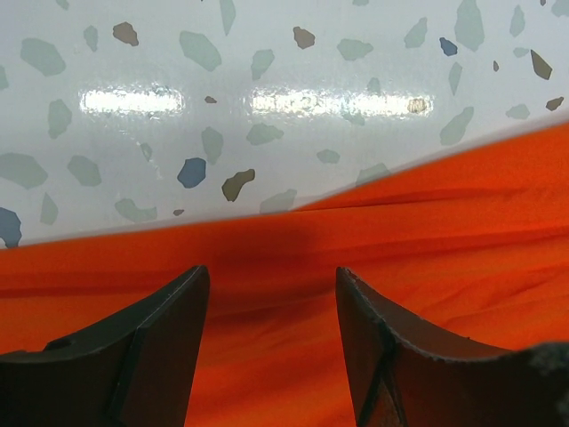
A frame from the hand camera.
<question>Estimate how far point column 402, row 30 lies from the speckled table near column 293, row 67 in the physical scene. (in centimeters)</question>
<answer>They're about 5.6 cm apart.</answer>
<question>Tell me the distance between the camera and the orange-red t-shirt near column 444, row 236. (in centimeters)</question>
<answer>Looks like 18.6 cm.</answer>
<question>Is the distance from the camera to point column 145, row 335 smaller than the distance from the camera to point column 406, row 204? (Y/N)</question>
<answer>Y.</answer>
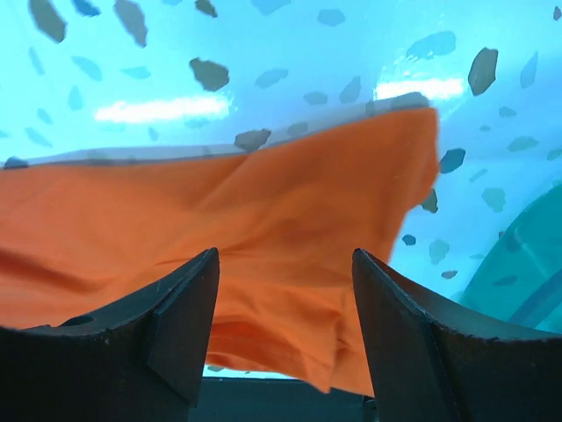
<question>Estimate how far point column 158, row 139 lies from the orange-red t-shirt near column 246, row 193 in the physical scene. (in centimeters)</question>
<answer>They're about 5.7 cm apart.</answer>
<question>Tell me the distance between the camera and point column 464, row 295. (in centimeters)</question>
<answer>Looks like 24.1 cm.</answer>
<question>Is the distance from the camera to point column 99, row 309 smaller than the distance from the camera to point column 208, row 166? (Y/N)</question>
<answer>Y.</answer>
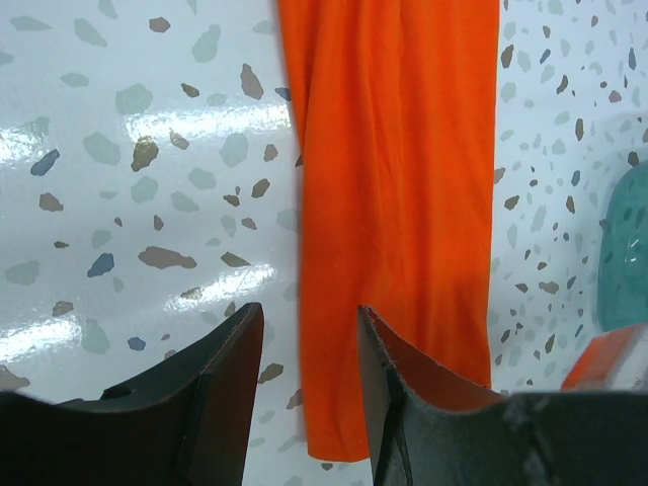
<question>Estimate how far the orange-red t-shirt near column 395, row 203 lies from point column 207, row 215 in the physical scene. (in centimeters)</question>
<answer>They're about 12.5 cm apart.</answer>
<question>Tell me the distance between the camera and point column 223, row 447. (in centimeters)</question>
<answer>Looks like 8.9 cm.</answer>
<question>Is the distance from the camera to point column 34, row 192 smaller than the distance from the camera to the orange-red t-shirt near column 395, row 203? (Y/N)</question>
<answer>Y.</answer>
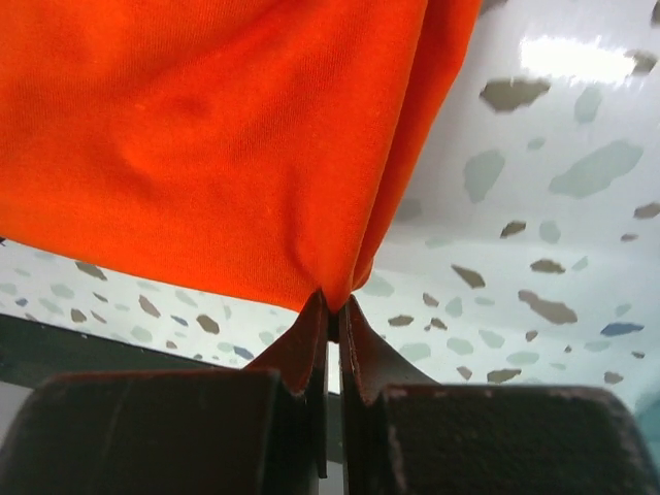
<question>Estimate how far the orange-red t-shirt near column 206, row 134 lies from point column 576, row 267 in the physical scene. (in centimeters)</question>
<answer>They're about 14.9 cm apart.</answer>
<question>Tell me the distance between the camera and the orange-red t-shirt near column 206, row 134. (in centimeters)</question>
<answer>Looks like 12.9 cm.</answer>
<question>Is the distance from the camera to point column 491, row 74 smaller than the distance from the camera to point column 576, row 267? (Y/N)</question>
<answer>Y.</answer>
